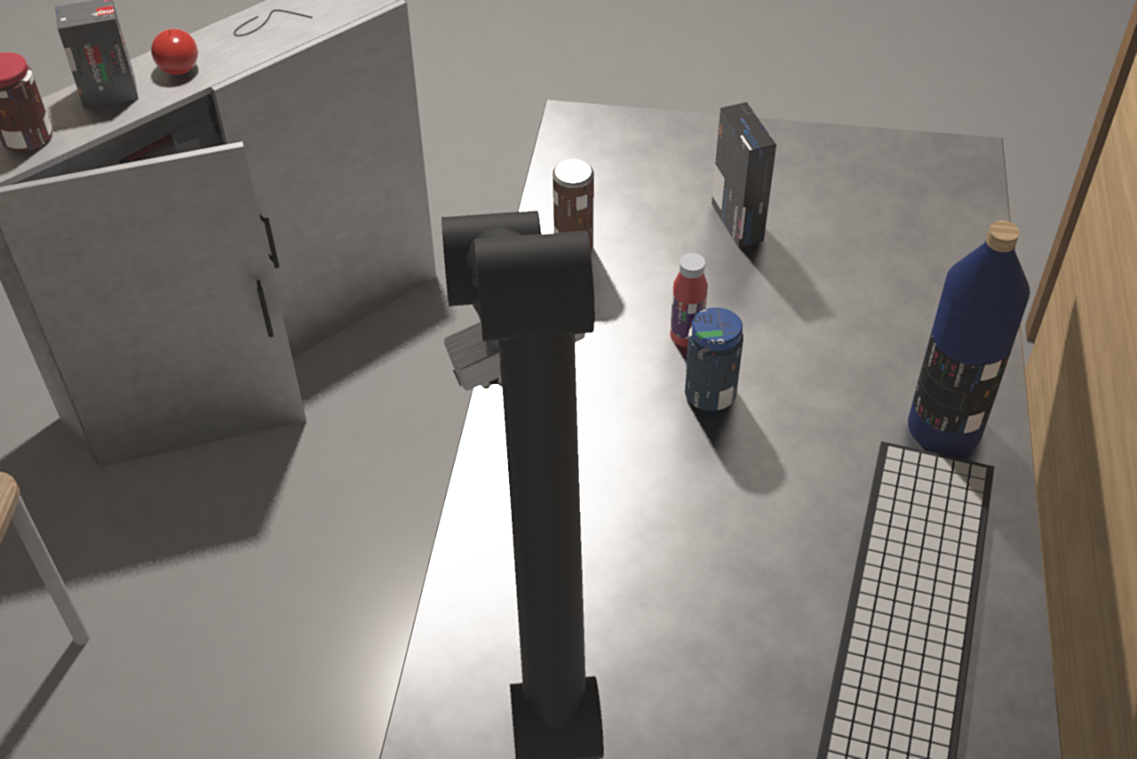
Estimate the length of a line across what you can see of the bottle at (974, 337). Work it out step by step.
Real span: about 8.6 cm
Opposite edges: (934, 324), (1011, 350)
Span in pixels = sqrt((1011 - 934)^2 + (350 - 324)^2) = 81 px
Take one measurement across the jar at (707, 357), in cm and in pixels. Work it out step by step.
Real span: about 6.1 cm
Opposite edges: (687, 356), (740, 361)
Span in pixels = sqrt((740 - 687)^2 + (361 - 356)^2) = 53 px
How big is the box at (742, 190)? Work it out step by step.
Real span: about 18.4 cm
Opposite edges: (737, 245), (750, 106)
Span in pixels = sqrt((750 - 737)^2 + (245 - 106)^2) = 140 px
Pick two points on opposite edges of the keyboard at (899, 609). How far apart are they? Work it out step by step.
Real span: about 13.0 cm
Opposite edges: (848, 599), (973, 624)
Span in pixels = sqrt((973 - 848)^2 + (624 - 599)^2) = 127 px
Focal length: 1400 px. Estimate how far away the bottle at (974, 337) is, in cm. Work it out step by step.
Distance from the camera = focal length * real span / span in pixels = 1400 * 8.6 / 81 = 148.6 cm
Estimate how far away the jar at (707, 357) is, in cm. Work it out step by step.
Distance from the camera = focal length * real span / span in pixels = 1400 * 6.1 / 53 = 161.1 cm
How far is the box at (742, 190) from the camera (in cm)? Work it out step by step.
Distance from the camera = focal length * real span / span in pixels = 1400 * 18.4 / 140 = 184.0 cm
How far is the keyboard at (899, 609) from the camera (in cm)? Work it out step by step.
Distance from the camera = focal length * real span / span in pixels = 1400 * 13.0 / 127 = 143.3 cm
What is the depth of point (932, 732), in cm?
137.7
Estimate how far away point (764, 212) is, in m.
1.830
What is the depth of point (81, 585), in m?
2.632
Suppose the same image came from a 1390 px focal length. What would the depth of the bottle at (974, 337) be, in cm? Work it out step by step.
Distance from the camera = focal length * real span / span in pixels = 1390 * 8.6 / 81 = 147.6 cm
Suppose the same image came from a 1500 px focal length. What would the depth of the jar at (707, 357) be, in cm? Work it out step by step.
Distance from the camera = focal length * real span / span in pixels = 1500 * 6.1 / 53 = 172.6 cm
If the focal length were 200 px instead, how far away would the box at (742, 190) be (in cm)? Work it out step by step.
Distance from the camera = focal length * real span / span in pixels = 200 * 18.4 / 140 = 26.3 cm
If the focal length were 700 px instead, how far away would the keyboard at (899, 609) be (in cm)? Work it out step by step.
Distance from the camera = focal length * real span / span in pixels = 700 * 13.0 / 127 = 71.7 cm
